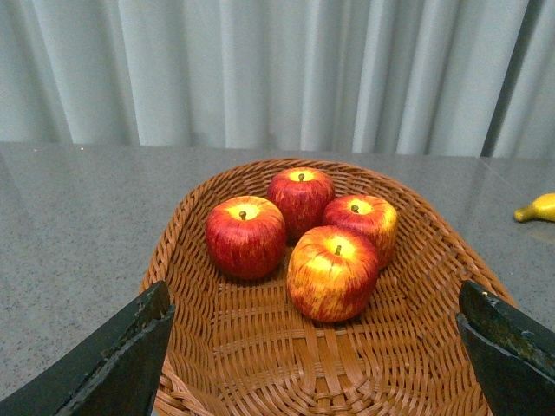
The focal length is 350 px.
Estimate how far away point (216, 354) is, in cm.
24.2
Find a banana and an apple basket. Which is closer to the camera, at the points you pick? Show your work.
Banana: pixel (542, 208), depth ≈ 42.9 cm
Apple basket: pixel (245, 354), depth ≈ 24.4 cm
Comparison: 24.4 < 42.9
Answer: apple basket
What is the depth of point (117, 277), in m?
0.332
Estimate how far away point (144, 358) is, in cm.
8.1
